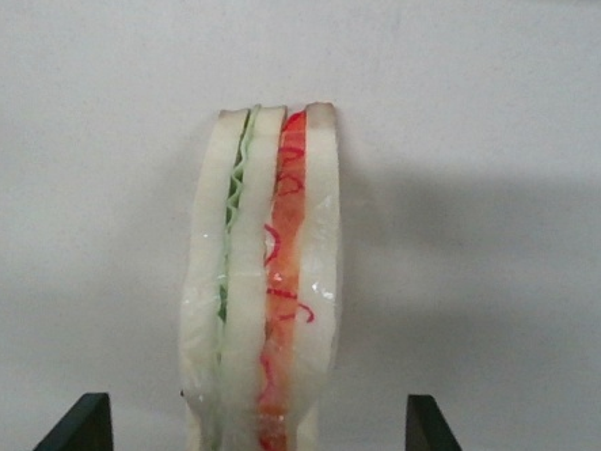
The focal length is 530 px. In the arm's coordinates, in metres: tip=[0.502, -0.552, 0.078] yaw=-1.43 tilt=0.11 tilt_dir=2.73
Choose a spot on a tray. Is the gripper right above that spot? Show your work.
Tray: pixel (537, 113)
Where the gripper would land: (263, 404)
Error right in the picture ≈ 0.102 m
Error up in the picture ≈ 0.086 m
Picture right, in the arm's axes = (cos(yaw), sin(yaw)) = (cos(-1.43), sin(-1.43)) = (0.140, -0.990)
Picture up, in the arm's axes = (-sin(yaw), cos(yaw)) = (0.990, 0.140)
Move = error right × picture right + error up × picture up = 0.102 × (0.140, -0.990) + 0.086 × (0.990, 0.140) = (0.099, -0.089) m
Target = tip + move = (0.502, -0.552) + (0.099, -0.089) = (0.601, -0.641) m
Distance to move = √(0.099² + (-0.089)²) = 0.133 m
Lined up (within 0.02 m)? 0.133 ≥ 0.02, so no
